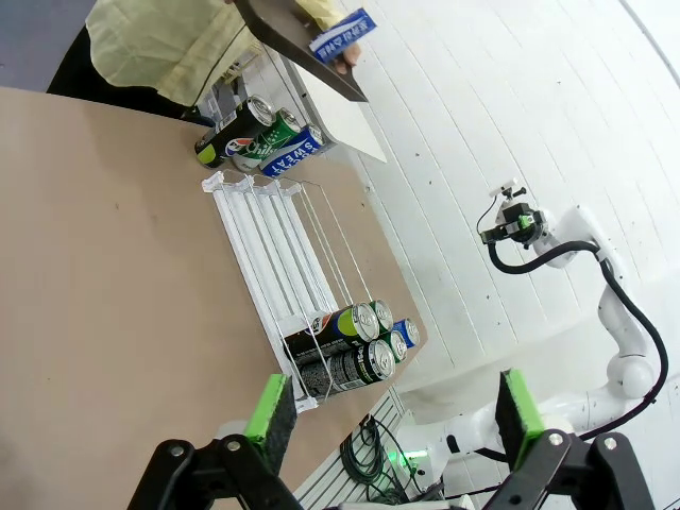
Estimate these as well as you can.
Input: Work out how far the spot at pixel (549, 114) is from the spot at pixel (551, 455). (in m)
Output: around 2.013 m
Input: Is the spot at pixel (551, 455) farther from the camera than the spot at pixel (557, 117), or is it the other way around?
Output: the spot at pixel (557, 117)
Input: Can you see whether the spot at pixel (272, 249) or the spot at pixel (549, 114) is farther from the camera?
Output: the spot at pixel (549, 114)
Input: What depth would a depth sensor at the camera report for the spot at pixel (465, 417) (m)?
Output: around 0.933 m
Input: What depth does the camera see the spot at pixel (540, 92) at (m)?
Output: around 1.649 m
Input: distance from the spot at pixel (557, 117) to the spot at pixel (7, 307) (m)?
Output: around 2.093 m
